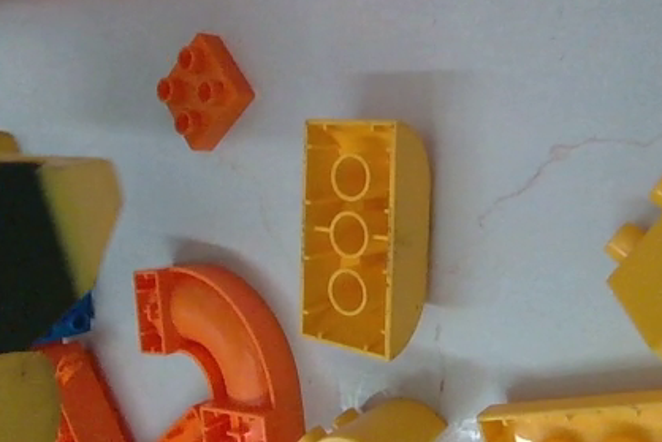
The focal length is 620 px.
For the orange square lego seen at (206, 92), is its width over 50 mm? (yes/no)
No.

